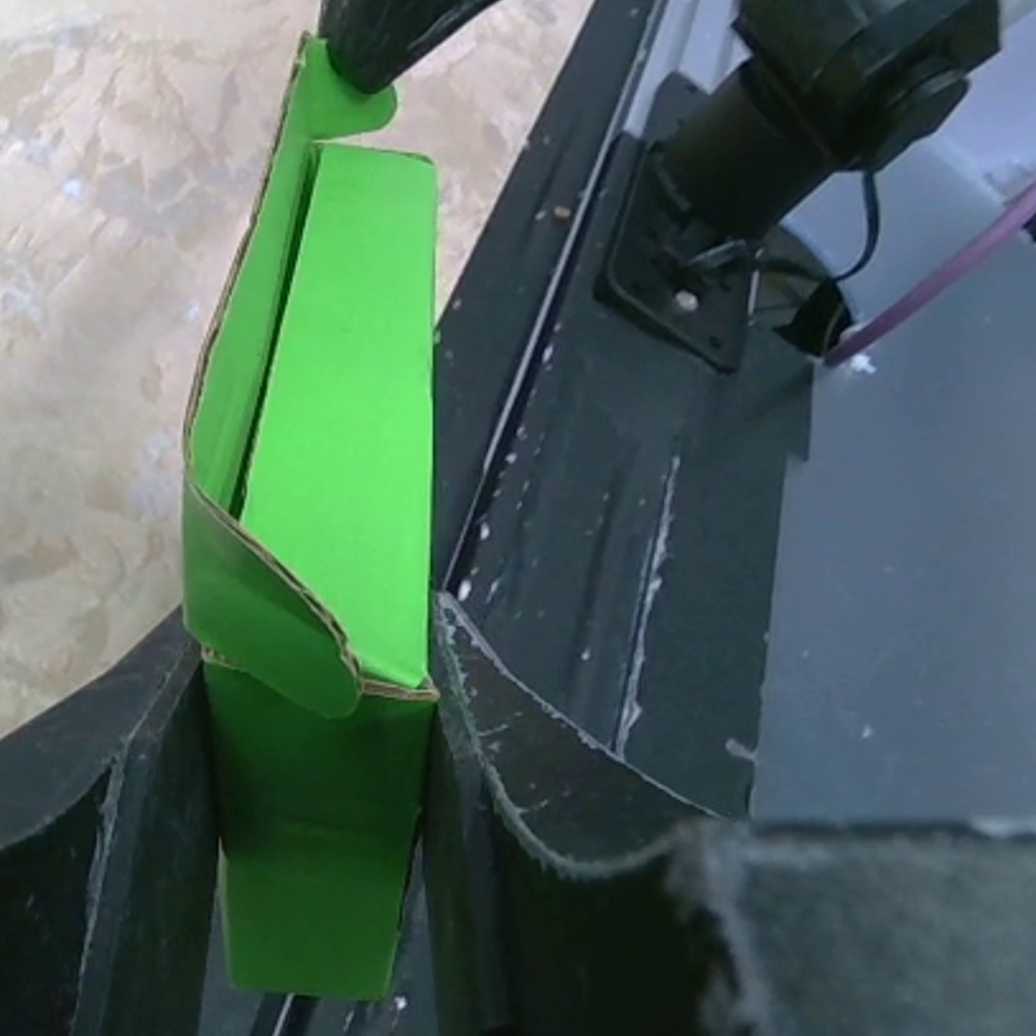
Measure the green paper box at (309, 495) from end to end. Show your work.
Physical size ≈ 15.8 cm
Edges: (309, 39), (309, 994)
Apparent size = 994 − 39 = 955 px
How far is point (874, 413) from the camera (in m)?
0.451
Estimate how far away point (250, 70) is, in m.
0.377
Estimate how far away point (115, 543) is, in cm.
25.5
